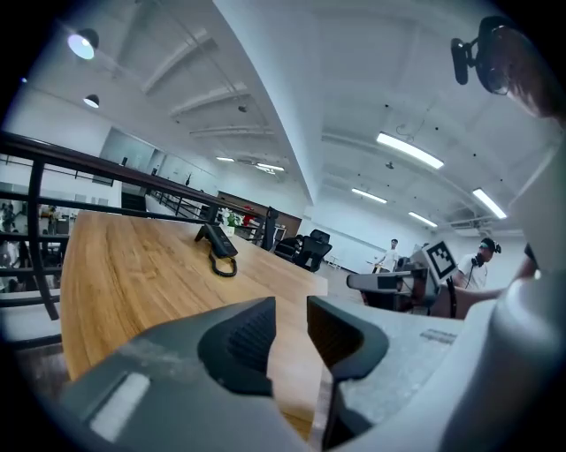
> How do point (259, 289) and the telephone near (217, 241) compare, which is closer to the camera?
point (259, 289)
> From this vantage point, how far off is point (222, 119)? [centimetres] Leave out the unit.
351.8
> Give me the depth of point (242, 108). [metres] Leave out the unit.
2.088
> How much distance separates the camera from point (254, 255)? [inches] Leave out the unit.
30.2
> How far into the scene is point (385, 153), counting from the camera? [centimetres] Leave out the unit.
259.6
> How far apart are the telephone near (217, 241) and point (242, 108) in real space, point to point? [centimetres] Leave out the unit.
296.9
